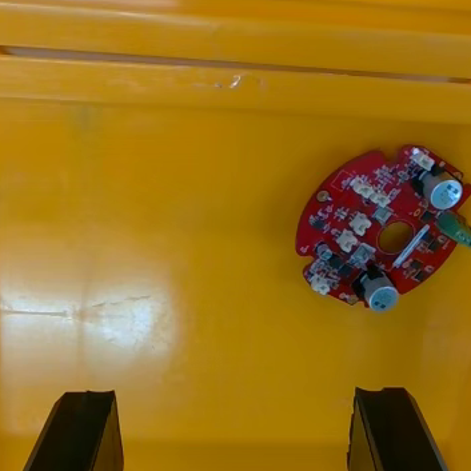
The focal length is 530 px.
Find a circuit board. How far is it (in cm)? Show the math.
Position in the image: (346, 227)
Endpoints: (315, 290), (445, 161)
Size in the image = sqrt((445 - 315)**2 + (290 - 161)**2) = 183 px
Real size ~ 9.1 cm
Distance = focal length * real size / size in the image = 530 * 9.1 / 183 = 26.4 cm
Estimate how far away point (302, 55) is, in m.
0.180
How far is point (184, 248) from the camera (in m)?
0.276
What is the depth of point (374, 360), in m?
0.308
